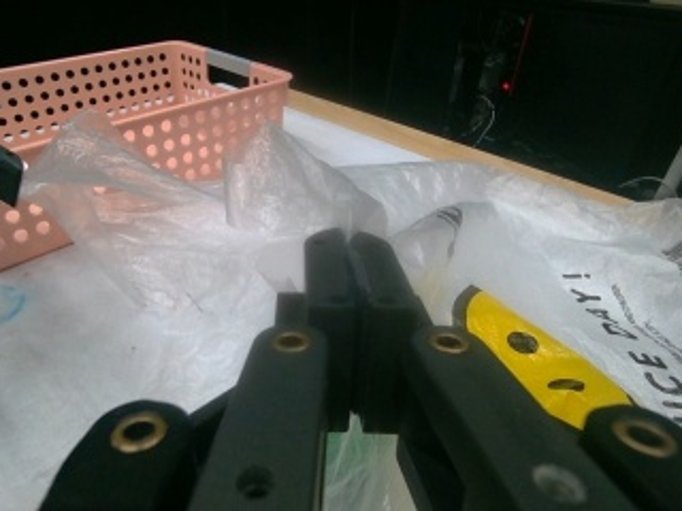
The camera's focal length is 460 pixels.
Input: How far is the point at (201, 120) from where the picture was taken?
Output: 14.3 inches from the camera.
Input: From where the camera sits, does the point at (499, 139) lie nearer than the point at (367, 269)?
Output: no
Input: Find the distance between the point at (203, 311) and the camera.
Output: Approximately 10.9 inches.
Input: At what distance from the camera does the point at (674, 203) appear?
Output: Somewhere near 12.2 inches.
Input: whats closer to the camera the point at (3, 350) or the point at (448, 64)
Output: The point at (3, 350) is closer to the camera.
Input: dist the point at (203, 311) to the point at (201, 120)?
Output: It's about 6.7 inches.
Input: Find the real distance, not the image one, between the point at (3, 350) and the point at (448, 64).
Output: Estimated: 65.0 inches.
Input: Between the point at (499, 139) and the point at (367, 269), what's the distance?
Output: Estimated: 78.8 inches.
